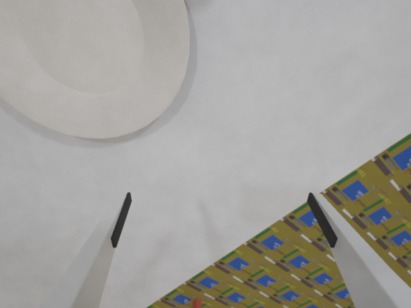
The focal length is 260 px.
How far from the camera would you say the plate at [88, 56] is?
about 8 inches
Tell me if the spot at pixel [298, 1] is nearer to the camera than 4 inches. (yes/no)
no
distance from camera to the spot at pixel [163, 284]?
about 16 inches
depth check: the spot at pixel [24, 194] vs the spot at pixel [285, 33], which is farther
the spot at pixel [24, 194]
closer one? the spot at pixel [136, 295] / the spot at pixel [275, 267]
the spot at pixel [136, 295]
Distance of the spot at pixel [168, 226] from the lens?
about 13 inches
